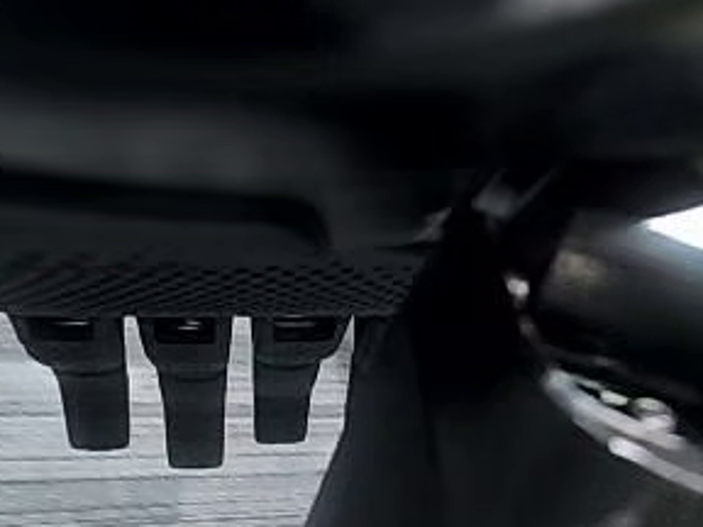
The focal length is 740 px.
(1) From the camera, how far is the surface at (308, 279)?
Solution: 81 mm.
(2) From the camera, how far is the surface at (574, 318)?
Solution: 67 mm.
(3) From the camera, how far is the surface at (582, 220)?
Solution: 64 mm.
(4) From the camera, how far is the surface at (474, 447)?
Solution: 63 mm.
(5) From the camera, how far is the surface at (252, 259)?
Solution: 74 mm.
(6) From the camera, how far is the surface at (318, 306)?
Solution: 90 mm.
